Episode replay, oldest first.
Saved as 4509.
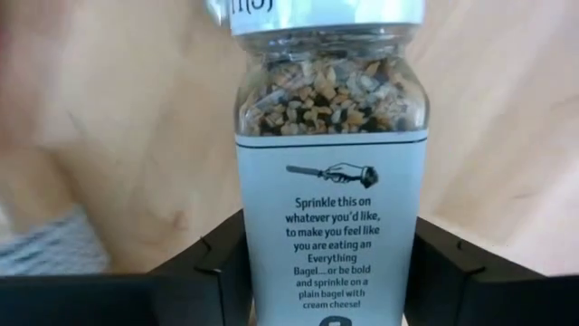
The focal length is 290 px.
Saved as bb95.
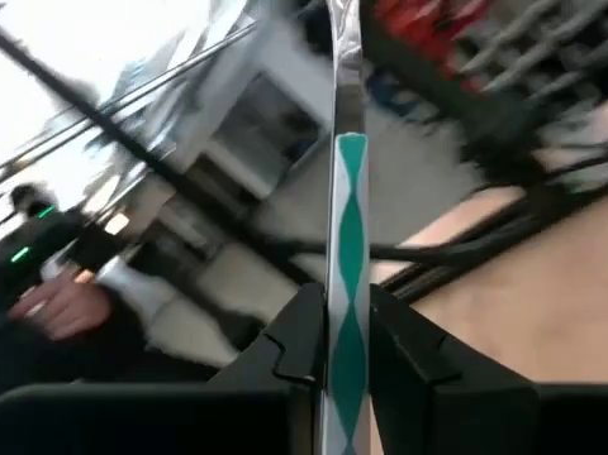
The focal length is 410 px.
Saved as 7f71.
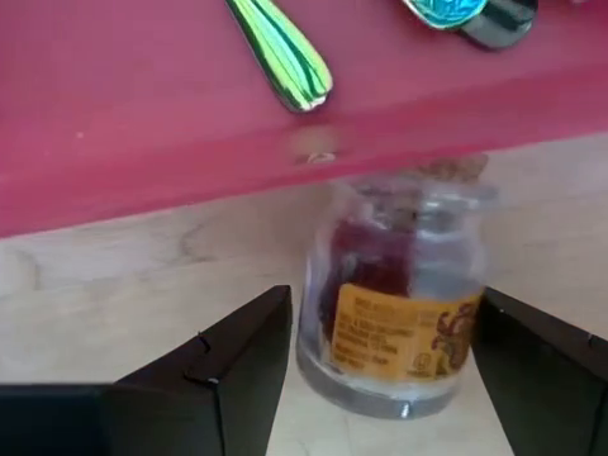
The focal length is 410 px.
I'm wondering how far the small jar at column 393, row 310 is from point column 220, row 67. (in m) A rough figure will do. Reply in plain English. I get 0.08 m.
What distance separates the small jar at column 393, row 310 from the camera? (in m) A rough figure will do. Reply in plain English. The depth is 0.08 m.
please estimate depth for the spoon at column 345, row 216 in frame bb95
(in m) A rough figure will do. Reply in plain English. Maybe 0.09 m.
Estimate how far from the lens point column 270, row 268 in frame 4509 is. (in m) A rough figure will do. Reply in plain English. Depth: 0.07 m.
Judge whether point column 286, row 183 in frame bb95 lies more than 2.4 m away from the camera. yes
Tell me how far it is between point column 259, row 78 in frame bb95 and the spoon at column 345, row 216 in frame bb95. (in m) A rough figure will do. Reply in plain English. About 5.85 m, straight-line.
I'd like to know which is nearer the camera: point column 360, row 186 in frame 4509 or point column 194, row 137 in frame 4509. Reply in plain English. Point column 360, row 186 in frame 4509 is closer.
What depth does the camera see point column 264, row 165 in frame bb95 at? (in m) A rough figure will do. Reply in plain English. Approximately 5.79 m.
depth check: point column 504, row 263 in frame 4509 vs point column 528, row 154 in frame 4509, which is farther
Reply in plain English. Point column 528, row 154 in frame 4509 is further.
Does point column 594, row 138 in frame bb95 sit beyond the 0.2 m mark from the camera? yes
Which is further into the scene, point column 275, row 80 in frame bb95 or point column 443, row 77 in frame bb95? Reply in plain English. Point column 275, row 80 in frame bb95 is further.
